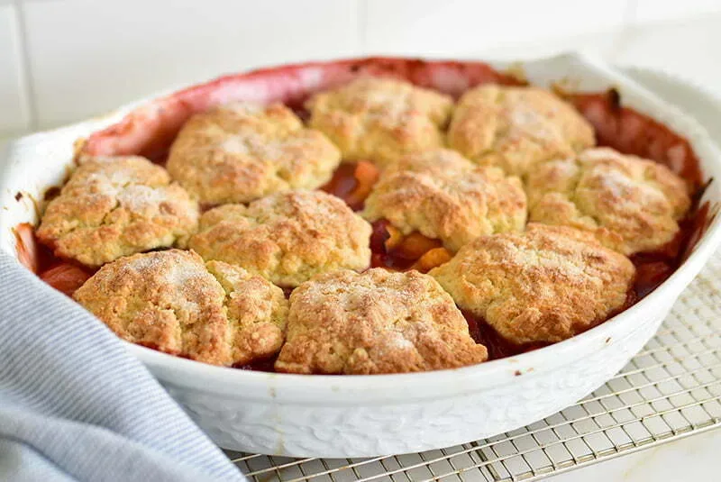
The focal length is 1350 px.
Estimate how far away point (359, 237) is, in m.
0.558
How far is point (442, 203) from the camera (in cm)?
57.5
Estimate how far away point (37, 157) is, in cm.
58.8
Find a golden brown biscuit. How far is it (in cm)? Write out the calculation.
Position in the image: (187, 307)
Endpoints: (83, 286), (283, 325)
Span in the image = √((283 - 83)² + (325 - 286)²) = 204 px
Actual span ≈ 7.6 cm
Depth = focal length × actual span / span in the image = 1350 × 7.6 / 204 = 50.3 cm
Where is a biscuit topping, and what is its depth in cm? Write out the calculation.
Position in the image: (374, 326)
Endpoints: (289, 324), (466, 328)
Span in the image = √((466 - 289)² + (328 - 324)²) = 177 px
Actual span ≈ 6.5 cm
Depth = focal length × actual span / span in the image = 1350 × 6.5 / 177 = 49.6 cm
